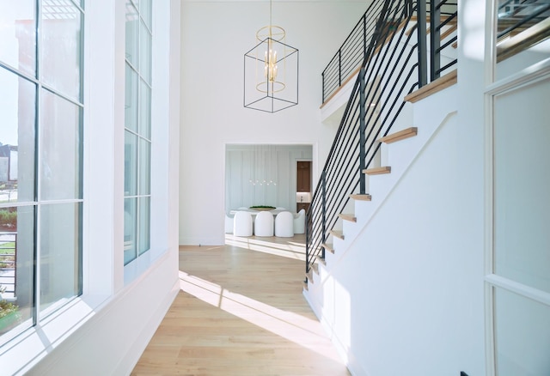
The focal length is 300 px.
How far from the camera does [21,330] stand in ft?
4.11

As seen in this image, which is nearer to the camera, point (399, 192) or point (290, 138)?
point (399, 192)

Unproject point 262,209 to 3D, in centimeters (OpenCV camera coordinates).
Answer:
(-36, 64, 870)

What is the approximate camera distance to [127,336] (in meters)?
1.98

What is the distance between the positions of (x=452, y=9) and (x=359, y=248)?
15.5 ft

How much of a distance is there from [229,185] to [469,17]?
9326mm

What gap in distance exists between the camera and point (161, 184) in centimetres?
303

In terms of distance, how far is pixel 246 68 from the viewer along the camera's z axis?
251 inches

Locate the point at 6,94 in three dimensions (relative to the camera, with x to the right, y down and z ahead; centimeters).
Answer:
(-105, -37, 117)

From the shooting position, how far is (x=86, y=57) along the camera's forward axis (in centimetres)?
173

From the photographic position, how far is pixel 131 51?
2402mm

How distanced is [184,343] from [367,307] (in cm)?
148

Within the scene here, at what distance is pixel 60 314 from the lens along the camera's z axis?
1.44m

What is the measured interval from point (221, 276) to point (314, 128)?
368cm

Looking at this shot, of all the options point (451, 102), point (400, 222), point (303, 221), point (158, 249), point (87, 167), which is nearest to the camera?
point (451, 102)

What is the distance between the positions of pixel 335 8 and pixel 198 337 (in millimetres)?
6743

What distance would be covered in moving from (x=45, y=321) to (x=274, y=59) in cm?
342

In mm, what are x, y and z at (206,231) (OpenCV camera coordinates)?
(-1466, 931, 6422)

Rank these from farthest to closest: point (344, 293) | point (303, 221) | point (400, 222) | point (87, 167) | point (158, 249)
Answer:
point (303, 221)
point (158, 249)
point (344, 293)
point (87, 167)
point (400, 222)

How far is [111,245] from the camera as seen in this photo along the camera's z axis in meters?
1.75

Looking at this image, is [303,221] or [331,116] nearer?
[331,116]

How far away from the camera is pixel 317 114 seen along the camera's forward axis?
6.36 m

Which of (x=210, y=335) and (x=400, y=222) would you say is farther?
(x=210, y=335)
